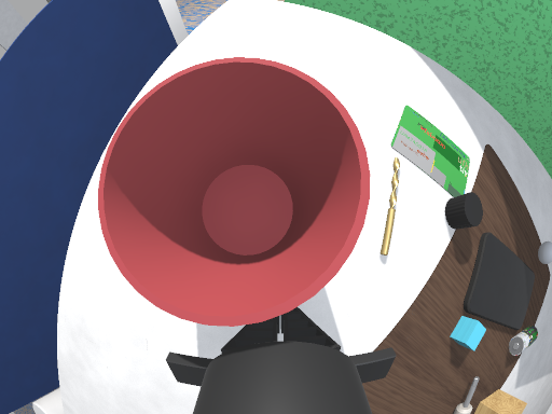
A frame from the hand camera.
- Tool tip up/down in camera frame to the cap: Up
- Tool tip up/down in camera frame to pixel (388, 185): Up
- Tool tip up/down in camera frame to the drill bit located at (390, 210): Up
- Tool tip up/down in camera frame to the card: Up
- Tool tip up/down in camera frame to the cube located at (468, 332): Down
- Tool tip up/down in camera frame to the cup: Up
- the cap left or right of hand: Right
